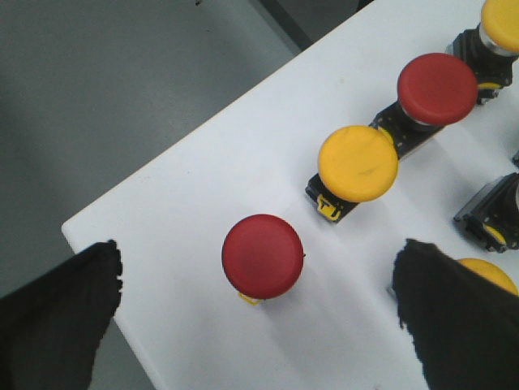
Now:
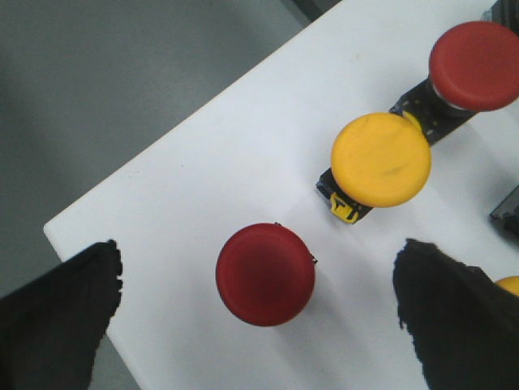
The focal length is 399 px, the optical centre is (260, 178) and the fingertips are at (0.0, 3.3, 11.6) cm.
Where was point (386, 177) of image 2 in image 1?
[362, 176]
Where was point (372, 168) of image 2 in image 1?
[351, 169]
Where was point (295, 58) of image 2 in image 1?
[289, 80]
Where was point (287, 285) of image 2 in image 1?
[281, 264]
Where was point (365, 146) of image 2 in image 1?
[345, 151]
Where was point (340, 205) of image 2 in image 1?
[325, 205]
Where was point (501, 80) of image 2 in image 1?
[454, 100]
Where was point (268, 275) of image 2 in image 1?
[266, 256]
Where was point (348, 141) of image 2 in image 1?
[331, 147]
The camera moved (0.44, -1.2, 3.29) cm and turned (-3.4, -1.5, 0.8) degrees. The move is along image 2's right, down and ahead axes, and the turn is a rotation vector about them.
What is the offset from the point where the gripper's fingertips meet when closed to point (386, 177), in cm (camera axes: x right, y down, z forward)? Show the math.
Same point in image 1: (362, 176)
Lens distortion: small
Without the rotation = (362, 176) rotated by (3.4, 1.5, -0.8) degrees = (373, 151)
Disparity in y = 151 - 177 = -26 px
Pixels from centre = 151 - 178 = -27 px
Depth = (focal length * move down - pixels from centre * move ahead) / disparity = (399 * (-1.2) - (-27) * 3.29) / (-26) = (-478.8 - (-88.83)) / (-26) = -389.97 / (-26) = 15.0 cm
Right of the camera = (x - centre x) * depth / focal length = (386 - 260) * 15.0 / 399 = 4.7 cm
Down from the camera = (y - centre y) * depth / focal length = (177 - 178) * 15.0 / 399 = 0.0 cm
From the fingertips = (right, down, depth) - fingertips = (4.7, 0.0, 15.0) - (0.0, 3.3, 11.6) = (4.7, -3.3, 3.4) cm
Would closing now pinch that exact spot? no
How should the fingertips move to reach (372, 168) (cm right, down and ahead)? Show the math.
Same point in image 1: (351, 169)
Lens distortion: small
Without the rotation = (351, 169) rotated by (3.4, 1.5, -0.8) degrees = (362, 144)
Disparity in y = 144 - 168 = -24 px
Pixels from centre = 144 - 178 = -34 px
Depth = (focal length * move down - pixels from centre * move ahead) / disparity = (399 * (-1.2) - (-34) * 3.29) / (-24) = (-478.8 - (-111.86)) / (-24) = -366.94 / (-24) = 15.3 cm
Right of the camera = (x - centre x) * depth / focal length = (372 - 260) * 15.3 / 399 = 4.3 cm
Down from the camera = (y - centre y) * depth / focal length = (168 - 178) * 15.3 / 399 = -0.4 cm
From the fingertips = (right, down, depth) - fingertips = (4.3, -0.4, 15.3) - (0.0, 3.3, 11.6) = (4.3, -3.7, 3.7) cm
Would closing now pinch that exact spot? no
